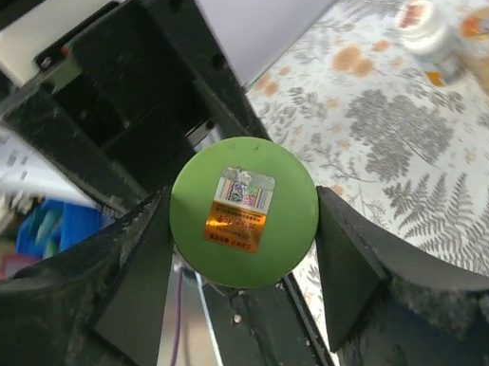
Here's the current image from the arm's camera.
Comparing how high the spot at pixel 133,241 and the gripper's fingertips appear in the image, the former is lower.
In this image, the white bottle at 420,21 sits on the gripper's right.
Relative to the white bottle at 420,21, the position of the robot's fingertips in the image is lower.
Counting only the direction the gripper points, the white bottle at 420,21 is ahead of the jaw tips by 28 centimetres.
